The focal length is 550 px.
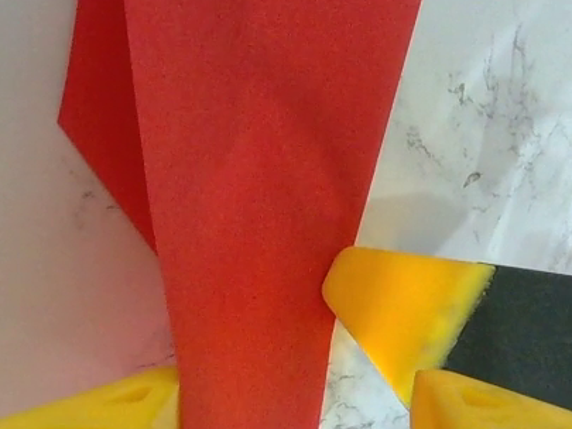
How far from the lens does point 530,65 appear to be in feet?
0.792

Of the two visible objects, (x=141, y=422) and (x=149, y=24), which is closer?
(x=141, y=422)

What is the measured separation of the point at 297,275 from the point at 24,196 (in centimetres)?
7.5

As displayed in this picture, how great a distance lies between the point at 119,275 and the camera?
0.350 feet

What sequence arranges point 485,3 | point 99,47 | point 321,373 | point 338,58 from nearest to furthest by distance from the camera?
point 99,47, point 338,58, point 321,373, point 485,3

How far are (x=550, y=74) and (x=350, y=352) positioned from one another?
6.87 inches

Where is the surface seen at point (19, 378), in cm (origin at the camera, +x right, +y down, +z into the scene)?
(-4.6, 2.9, 9.6)

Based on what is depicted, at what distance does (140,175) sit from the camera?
0.340ft

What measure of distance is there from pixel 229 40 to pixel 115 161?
0.109 feet

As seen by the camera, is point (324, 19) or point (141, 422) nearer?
point (141, 422)

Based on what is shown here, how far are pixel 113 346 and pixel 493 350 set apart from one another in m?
0.076

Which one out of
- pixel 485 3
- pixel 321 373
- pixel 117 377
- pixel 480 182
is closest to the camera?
pixel 117 377

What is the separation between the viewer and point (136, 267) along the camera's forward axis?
10.9 centimetres

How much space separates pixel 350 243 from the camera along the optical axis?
16.2 cm

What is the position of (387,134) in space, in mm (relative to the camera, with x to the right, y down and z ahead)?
(31, -24, 166)

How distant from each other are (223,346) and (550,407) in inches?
3.01

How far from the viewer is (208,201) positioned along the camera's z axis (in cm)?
11.5

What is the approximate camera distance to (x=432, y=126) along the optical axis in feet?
0.610

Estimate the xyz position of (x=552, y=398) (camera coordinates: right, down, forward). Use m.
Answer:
(0.053, 0.037, 0.108)

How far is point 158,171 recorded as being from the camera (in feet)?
0.343

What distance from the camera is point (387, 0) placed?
0.480 feet

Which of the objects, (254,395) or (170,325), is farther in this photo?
(254,395)

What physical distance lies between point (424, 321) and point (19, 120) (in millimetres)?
83
